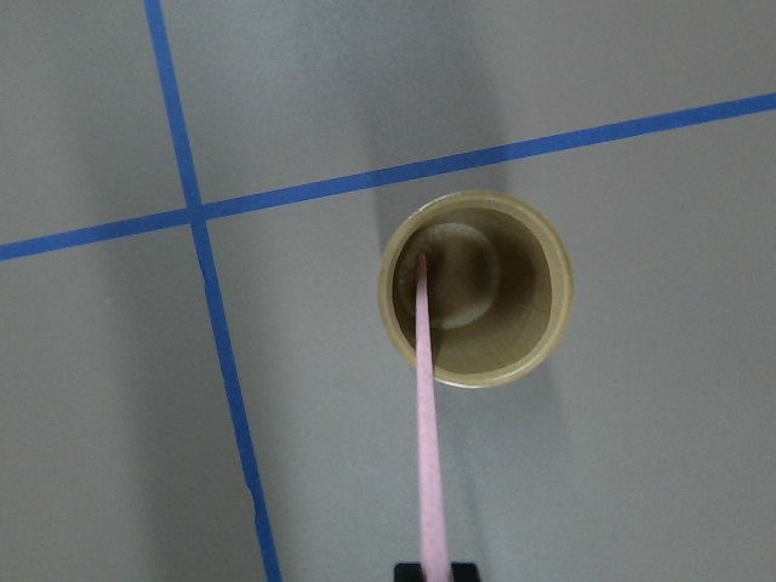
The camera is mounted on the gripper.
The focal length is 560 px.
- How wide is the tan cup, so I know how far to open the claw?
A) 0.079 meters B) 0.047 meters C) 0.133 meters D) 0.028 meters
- A)
